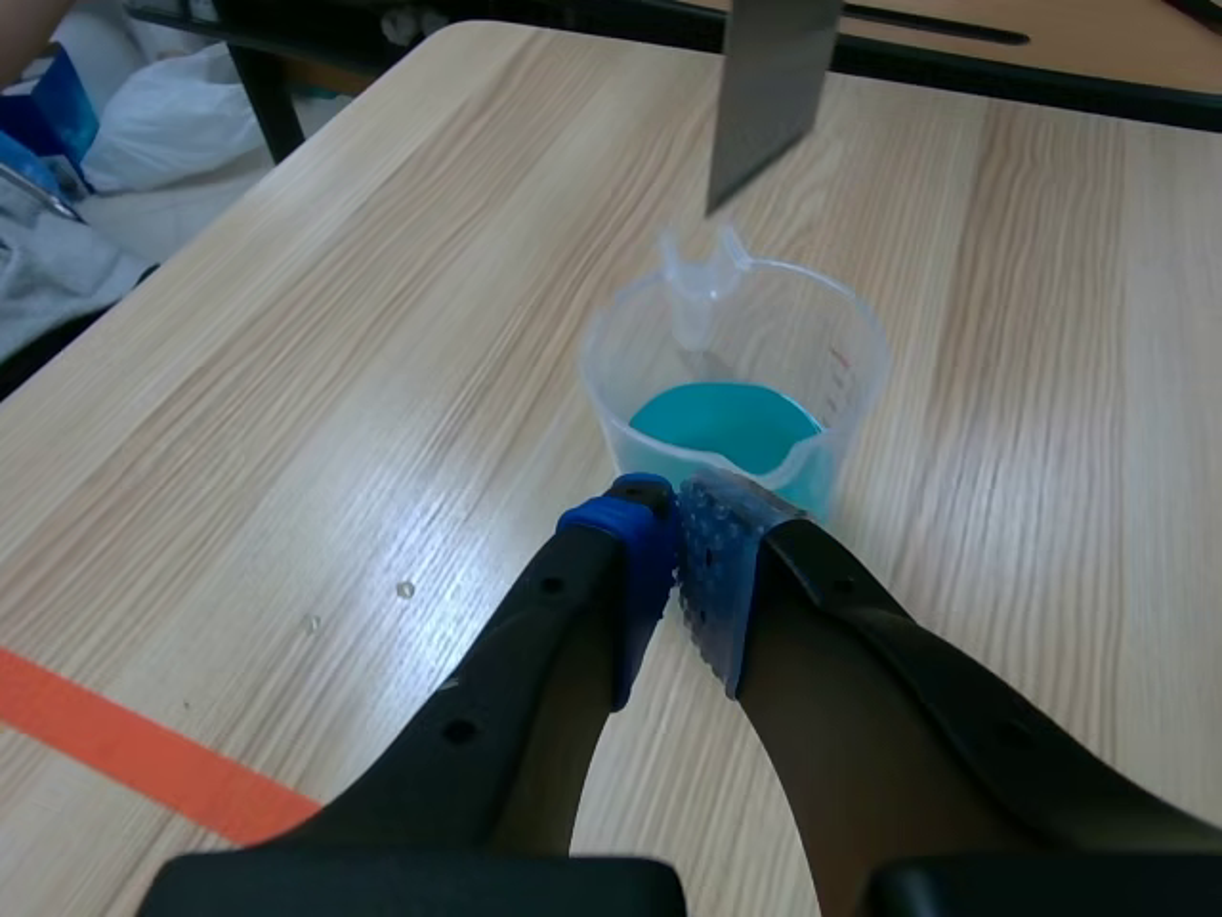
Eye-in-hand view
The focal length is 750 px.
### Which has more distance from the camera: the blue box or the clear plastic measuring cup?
the blue box

